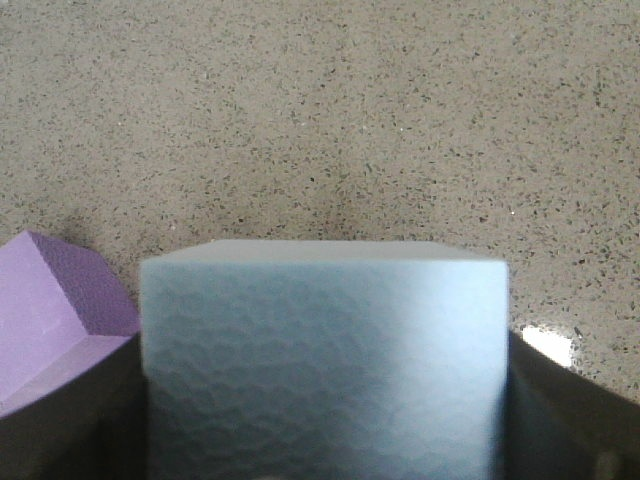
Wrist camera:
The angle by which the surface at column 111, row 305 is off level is 89°.
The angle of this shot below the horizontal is 75°.
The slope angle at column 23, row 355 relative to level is 1°.
